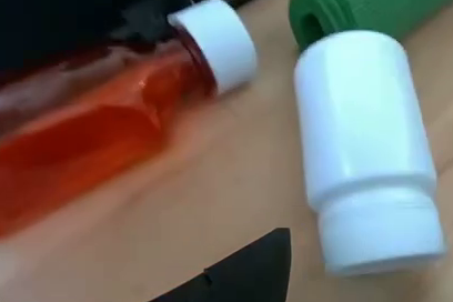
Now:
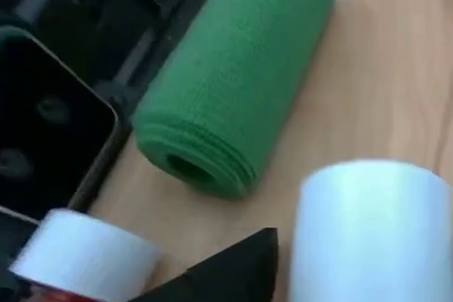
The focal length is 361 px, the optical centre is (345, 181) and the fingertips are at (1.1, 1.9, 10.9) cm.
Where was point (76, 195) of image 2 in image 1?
out of view
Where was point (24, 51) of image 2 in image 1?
out of view
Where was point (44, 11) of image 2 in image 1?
out of view
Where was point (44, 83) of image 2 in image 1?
out of view
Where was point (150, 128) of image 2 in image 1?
out of view
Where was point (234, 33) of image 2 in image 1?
out of view
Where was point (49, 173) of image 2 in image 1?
out of view
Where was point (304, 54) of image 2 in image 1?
[429, 5]
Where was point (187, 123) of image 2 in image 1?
out of view
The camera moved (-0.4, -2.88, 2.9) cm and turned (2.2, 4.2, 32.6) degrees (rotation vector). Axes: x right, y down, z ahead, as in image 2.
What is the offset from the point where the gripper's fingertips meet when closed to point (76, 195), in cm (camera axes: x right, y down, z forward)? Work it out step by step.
Same point in image 1: out of view, so can't triangulate
Estimated depth ≈ 10.9 cm
Right of the camera ≈ -8.3 cm
Down from the camera ≈ 0.5 cm
Offset = (right, down, depth) - fingertips = (-8.3, 0.5, 10.9) - (1.1, 1.9, 10.9) = (-9.4, -1.4, 0.0) cm
Between the fingers? no
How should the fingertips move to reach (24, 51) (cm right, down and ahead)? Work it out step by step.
Same point in image 1: out of view, so can't triangulate
Estimated depth ≈ 9.3 cm
Right of the camera = (x - centre x) * depth / focal length = (24 - 345) * 9.3 / 361 = -8.3 cm
Down from the camera = (y - centre y) * depth / focal length = (51 - 181) * 9.3 / 361 = -3.3 cm
Offset = (right, down, depth) - fingertips = (-8.3, -3.3, 9.3) - (1.1, 1.9, 10.9) = (-9.4, -5.2, -1.6) cm
Between the fingers? no
